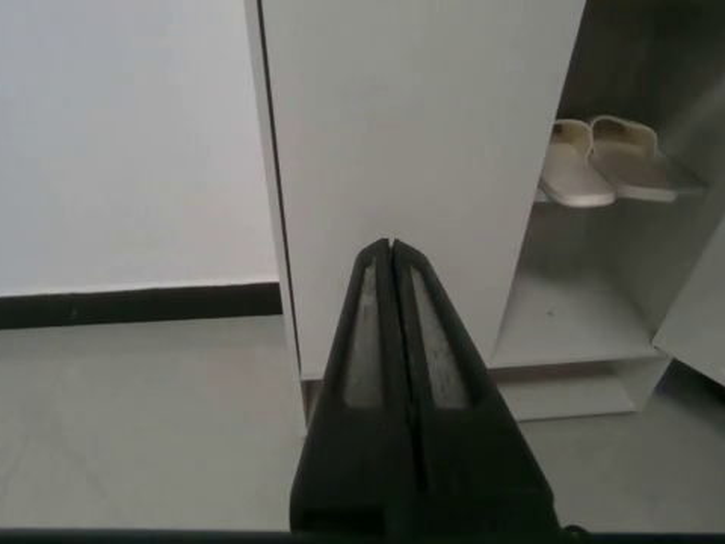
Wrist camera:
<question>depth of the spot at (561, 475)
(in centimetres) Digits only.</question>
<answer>59.5</answer>
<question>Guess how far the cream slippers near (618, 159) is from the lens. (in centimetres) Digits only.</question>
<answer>52.1</answer>
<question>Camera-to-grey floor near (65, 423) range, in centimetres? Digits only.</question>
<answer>63.1</answer>
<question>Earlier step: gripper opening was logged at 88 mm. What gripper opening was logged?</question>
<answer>The logged gripper opening was 88 mm.</answer>
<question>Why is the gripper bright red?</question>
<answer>The gripper isn't red; it is black with grey pads.</answer>
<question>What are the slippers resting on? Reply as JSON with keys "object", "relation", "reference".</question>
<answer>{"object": "slippers", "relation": "on", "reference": "cabinet shelf"}</answer>
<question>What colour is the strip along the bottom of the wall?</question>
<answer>Black</answer>
